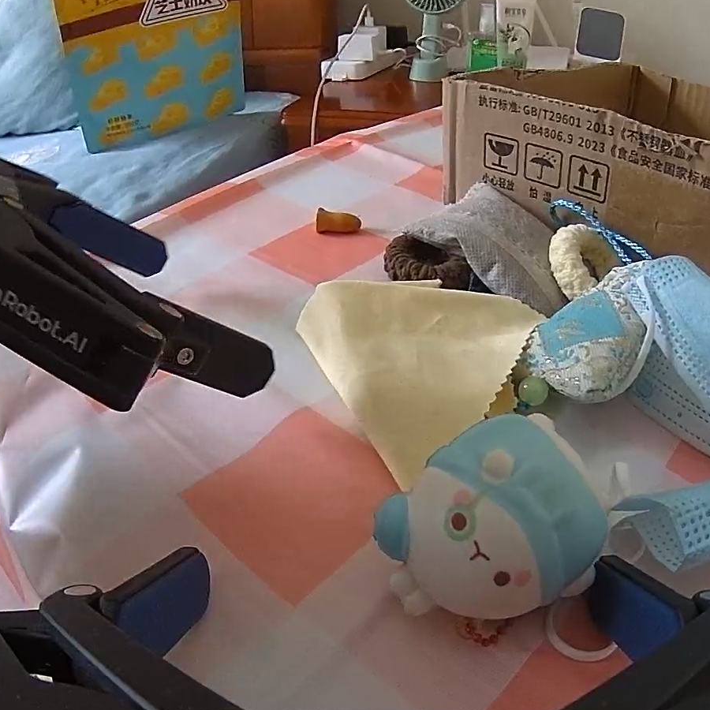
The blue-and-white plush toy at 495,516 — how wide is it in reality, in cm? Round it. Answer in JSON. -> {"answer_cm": 4}
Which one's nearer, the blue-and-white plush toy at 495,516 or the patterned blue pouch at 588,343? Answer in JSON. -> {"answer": "blue-and-white plush toy"}
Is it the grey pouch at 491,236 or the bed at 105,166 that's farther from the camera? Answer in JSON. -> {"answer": "bed"}
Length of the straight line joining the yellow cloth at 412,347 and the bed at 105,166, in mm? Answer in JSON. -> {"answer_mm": 621}
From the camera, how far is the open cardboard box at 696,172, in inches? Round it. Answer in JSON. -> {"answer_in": 8}
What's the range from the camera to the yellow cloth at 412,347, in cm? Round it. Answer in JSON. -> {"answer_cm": 20}
